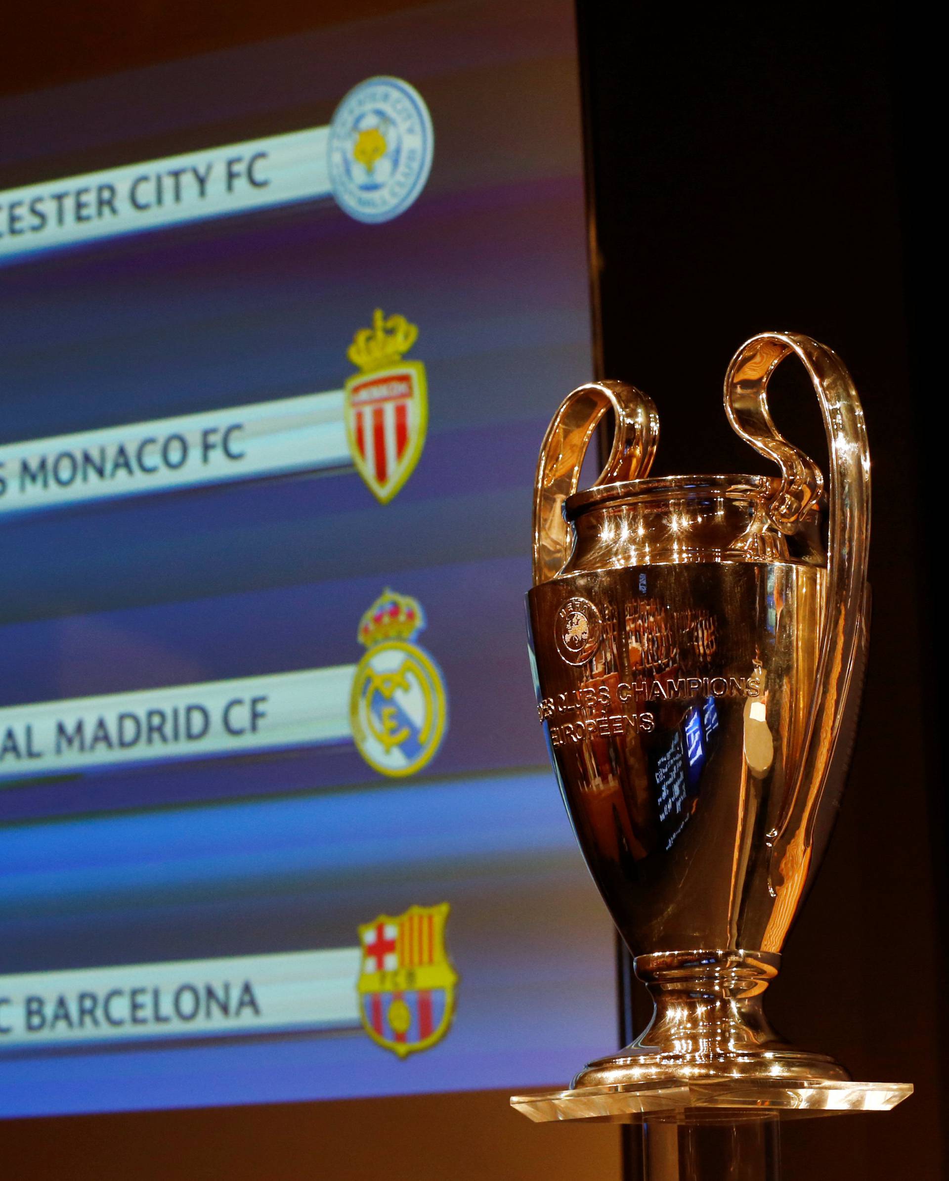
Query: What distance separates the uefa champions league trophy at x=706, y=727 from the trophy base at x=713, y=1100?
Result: 1.2 feet
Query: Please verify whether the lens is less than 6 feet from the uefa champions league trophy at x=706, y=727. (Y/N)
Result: N
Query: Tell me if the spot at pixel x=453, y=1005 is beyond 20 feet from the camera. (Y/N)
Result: N
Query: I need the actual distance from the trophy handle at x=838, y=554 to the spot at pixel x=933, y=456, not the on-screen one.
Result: 2.7 feet
